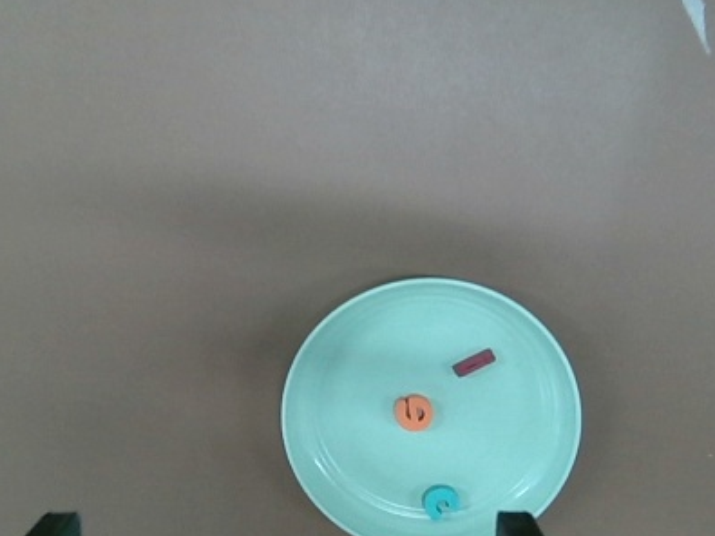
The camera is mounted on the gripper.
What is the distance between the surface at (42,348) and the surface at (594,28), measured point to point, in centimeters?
43.3 cm
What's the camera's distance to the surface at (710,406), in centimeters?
48.1 cm
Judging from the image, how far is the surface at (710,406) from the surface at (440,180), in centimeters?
24.0 cm
